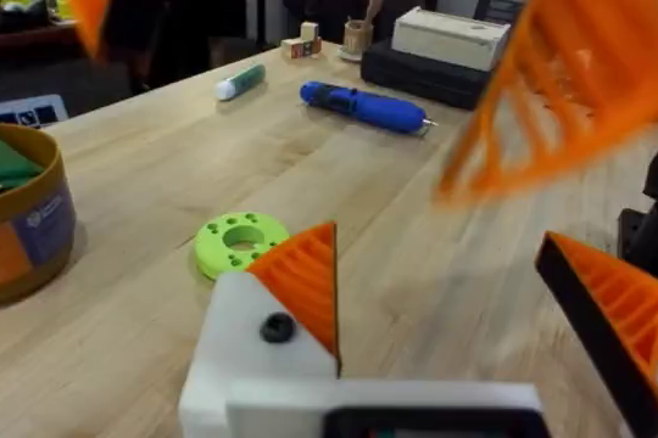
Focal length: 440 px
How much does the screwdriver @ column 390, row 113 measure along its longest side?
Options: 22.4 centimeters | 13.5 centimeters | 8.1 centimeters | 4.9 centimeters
22.4 centimeters
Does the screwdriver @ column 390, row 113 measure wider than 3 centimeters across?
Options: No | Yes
Yes
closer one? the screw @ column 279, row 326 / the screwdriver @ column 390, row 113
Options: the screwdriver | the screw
the screw
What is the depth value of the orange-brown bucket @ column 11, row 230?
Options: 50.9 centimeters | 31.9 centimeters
31.9 centimeters
